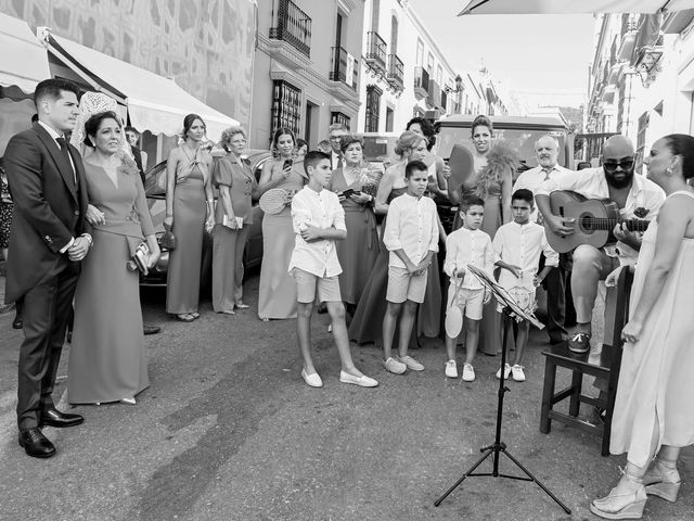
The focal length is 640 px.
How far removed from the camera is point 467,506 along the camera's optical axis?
309 centimetres

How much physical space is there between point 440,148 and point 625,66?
1660 centimetres

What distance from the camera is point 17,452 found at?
3.56m

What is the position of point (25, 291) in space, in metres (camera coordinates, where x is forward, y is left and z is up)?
(3.58, 1.81, -0.17)

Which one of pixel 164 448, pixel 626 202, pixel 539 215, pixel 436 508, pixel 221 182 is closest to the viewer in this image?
pixel 436 508

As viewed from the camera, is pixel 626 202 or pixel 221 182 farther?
pixel 221 182

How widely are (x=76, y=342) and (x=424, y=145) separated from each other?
3454 millimetres

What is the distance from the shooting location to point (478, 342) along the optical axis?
593 cm

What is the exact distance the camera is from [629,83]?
71.5 ft

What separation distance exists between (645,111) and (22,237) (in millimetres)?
18236

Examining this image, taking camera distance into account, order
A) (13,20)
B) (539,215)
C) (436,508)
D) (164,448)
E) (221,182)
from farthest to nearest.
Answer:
(13,20) → (221,182) → (539,215) → (164,448) → (436,508)

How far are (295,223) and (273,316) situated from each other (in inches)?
91.0

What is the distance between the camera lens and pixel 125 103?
930 centimetres

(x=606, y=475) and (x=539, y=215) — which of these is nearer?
(x=606, y=475)

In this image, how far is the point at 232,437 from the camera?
3.83 metres

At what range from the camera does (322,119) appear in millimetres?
21828

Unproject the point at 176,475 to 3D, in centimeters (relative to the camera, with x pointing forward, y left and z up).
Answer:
(333, 89, -113)

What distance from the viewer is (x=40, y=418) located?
376 cm

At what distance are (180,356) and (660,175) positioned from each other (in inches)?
157

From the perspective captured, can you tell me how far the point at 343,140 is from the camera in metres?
6.54

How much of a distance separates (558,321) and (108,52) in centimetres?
899

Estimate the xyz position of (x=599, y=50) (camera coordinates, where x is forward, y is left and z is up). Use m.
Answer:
(42.78, -16.99, 14.14)

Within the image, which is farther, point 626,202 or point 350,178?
point 350,178
